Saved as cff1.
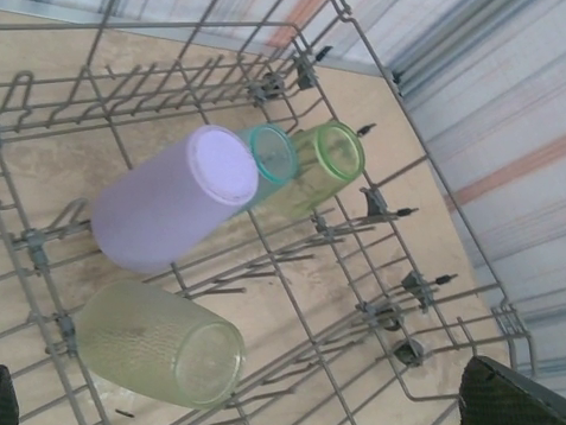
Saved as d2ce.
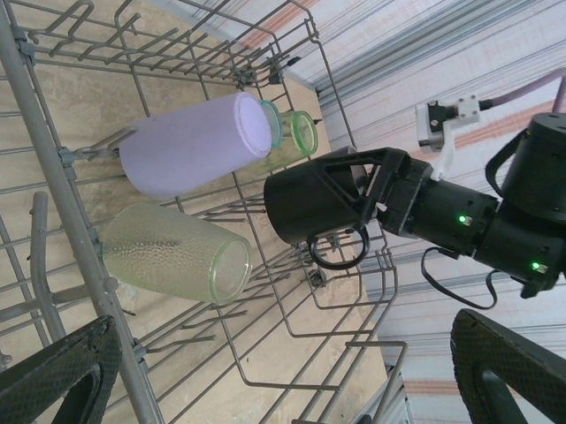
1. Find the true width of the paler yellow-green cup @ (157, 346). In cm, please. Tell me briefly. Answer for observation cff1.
About 6.9 centimeters across.
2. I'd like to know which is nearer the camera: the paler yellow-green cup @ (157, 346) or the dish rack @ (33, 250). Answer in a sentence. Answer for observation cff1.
The paler yellow-green cup is nearer.
